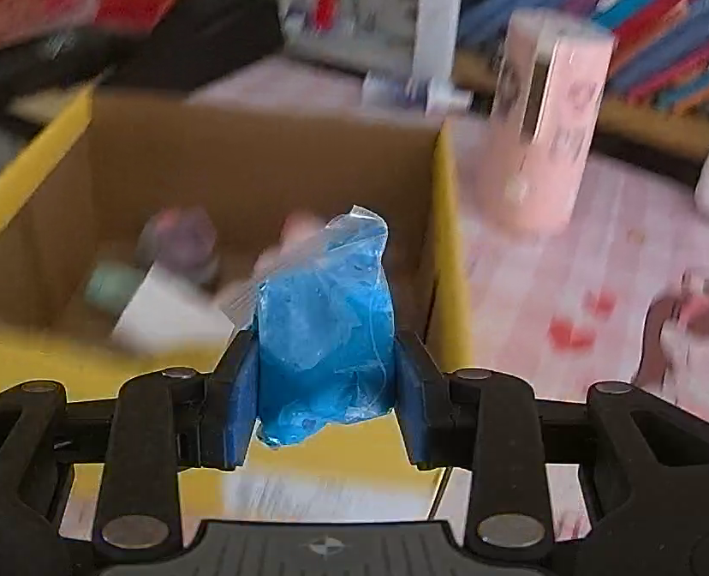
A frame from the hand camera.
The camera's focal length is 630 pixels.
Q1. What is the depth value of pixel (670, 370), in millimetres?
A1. around 395 mm

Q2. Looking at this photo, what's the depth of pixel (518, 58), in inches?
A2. around 16.9 in

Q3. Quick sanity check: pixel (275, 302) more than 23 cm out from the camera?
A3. no

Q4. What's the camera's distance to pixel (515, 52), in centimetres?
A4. around 43.3 cm

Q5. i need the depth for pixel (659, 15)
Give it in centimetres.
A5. around 59.0 cm

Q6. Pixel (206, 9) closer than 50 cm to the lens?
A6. no

